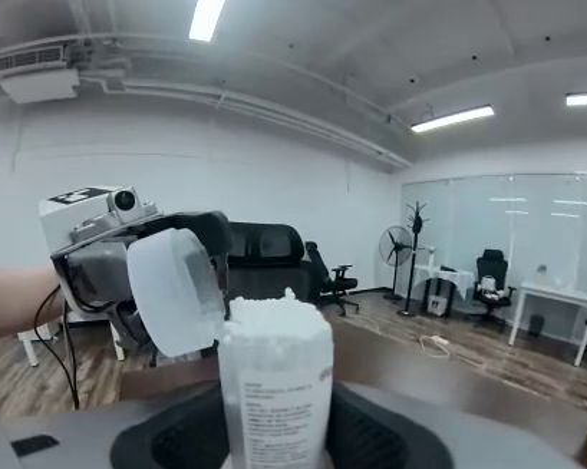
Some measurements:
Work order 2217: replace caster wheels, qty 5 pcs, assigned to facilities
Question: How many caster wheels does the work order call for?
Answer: It calls for 5 pcs.

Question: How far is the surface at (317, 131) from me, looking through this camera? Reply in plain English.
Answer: Measured from the camera, the surface at (317, 131) is 3.11 m away.

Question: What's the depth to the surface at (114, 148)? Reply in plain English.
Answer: The scene depth at the surface at (114, 148) is 2.12 m.

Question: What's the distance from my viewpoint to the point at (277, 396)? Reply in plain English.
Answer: The camera's distance to the point at (277, 396) comes out to 0.07 m.

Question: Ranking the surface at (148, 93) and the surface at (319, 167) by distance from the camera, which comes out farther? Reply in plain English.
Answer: Comparing the surface at (319, 167) and the surface at (148, 93), the more distant object is the surface at (319, 167).

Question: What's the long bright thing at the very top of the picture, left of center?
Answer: It's a ceiling light that's switched on.

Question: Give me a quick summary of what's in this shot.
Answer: A gripper holds a white container with printed text in an office-like room, with another camera-equipped device at left and chairs, a fan and white tables behind.

